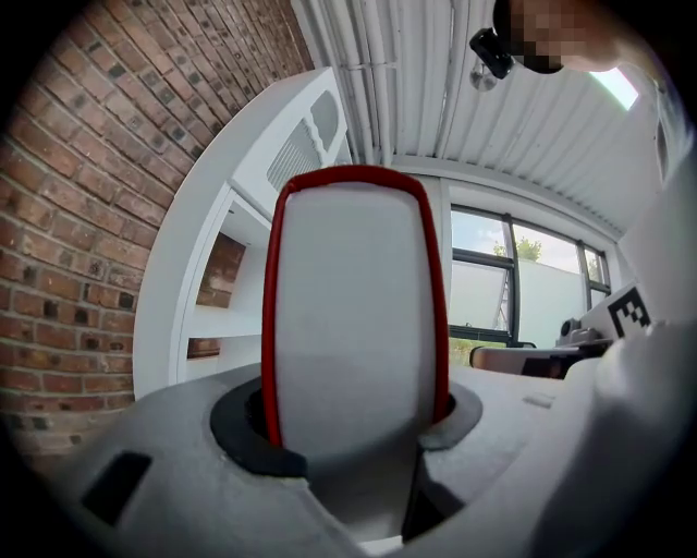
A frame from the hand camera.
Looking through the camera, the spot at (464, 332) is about 138.2 cm away.
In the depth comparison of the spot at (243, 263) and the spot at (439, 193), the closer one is the spot at (243, 263).
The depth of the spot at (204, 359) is 40.7 cm.
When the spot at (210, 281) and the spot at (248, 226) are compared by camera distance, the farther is the spot at (210, 281).
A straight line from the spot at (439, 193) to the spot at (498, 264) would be 110.3 cm long.
